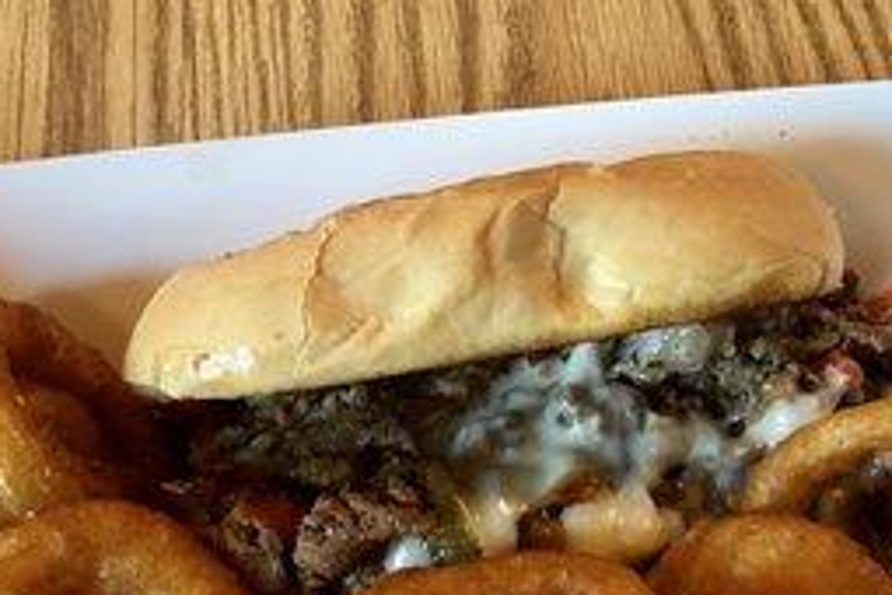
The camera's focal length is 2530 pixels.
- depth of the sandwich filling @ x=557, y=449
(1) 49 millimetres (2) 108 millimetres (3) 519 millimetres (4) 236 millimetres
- (3) 519 millimetres
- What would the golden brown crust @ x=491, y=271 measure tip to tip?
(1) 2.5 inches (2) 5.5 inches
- (2) 5.5 inches
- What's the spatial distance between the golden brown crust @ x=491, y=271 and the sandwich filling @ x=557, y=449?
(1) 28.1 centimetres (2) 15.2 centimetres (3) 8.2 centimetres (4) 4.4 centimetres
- (4) 4.4 centimetres
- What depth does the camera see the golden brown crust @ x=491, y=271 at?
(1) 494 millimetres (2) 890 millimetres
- (1) 494 millimetres
